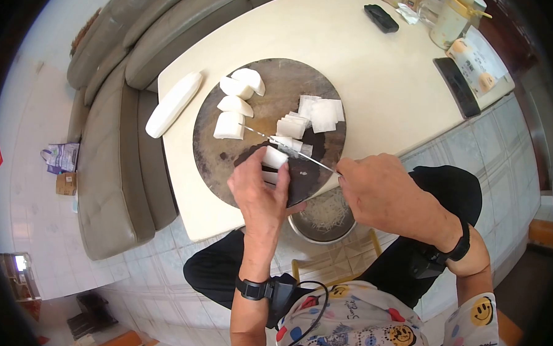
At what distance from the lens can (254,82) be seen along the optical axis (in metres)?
0.307

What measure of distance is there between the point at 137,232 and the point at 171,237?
0.427m

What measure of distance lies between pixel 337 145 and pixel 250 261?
9.15 inches

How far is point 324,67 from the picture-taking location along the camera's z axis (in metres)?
0.360

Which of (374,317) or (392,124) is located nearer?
(374,317)

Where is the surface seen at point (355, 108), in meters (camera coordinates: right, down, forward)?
(0.153, -0.127, 0.335)

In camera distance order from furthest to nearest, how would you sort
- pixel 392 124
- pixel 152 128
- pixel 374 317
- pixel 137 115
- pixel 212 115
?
pixel 137 115 → pixel 152 128 → pixel 212 115 → pixel 392 124 → pixel 374 317

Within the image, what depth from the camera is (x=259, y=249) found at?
0.266 metres

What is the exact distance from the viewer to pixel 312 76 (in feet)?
1.064

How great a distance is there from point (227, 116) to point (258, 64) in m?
0.141

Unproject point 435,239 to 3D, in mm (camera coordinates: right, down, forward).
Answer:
(165, 68, 136)

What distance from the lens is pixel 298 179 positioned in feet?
1.025

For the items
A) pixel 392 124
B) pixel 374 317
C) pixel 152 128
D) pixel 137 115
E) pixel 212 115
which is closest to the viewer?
pixel 374 317

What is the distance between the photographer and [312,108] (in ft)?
0.987

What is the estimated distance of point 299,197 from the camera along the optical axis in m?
0.316

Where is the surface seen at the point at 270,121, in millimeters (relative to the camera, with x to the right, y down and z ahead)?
(-11, -94, 337)

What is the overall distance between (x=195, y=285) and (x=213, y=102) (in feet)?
1.590

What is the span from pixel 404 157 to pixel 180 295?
1.559m

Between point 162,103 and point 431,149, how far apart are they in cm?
105.0

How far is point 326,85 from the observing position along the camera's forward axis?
314 millimetres

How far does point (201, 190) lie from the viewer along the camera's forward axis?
0.421 meters

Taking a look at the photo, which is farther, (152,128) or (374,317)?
(152,128)
